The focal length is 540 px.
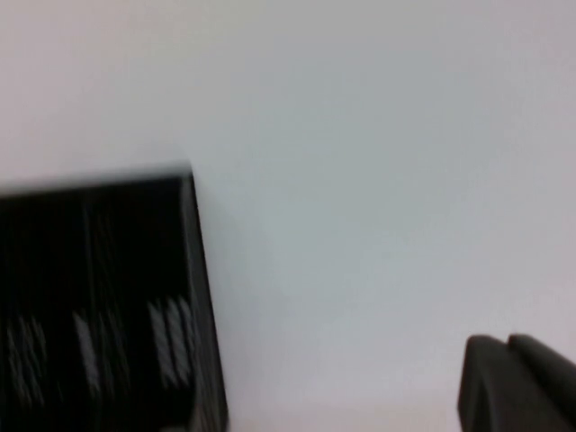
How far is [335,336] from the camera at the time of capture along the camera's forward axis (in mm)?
613

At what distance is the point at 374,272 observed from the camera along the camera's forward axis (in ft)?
1.96

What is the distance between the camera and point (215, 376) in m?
0.57

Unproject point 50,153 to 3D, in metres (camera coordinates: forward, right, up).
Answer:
(0.562, -0.240, 0.076)

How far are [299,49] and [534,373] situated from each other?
50.1cm

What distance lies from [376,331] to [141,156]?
318 millimetres

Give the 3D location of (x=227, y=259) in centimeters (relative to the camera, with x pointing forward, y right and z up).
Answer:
(59.3, -6.4, -3.5)

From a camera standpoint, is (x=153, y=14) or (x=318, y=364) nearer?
(x=153, y=14)

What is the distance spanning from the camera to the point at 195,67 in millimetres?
550

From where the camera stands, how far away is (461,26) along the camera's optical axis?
55.0 centimetres

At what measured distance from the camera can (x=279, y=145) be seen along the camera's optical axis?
0.57 m

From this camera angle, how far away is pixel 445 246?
593mm

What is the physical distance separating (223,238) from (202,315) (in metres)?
0.08

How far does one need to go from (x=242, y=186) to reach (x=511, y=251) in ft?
0.98

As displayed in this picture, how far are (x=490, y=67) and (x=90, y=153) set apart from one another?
41.7cm

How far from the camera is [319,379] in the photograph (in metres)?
0.62

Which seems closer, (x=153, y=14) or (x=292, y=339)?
(x=153, y=14)

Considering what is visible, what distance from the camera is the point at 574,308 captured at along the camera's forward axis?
1.996 ft

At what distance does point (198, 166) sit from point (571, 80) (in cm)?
39.1

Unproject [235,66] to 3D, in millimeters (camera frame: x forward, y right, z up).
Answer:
(553, -51, 163)
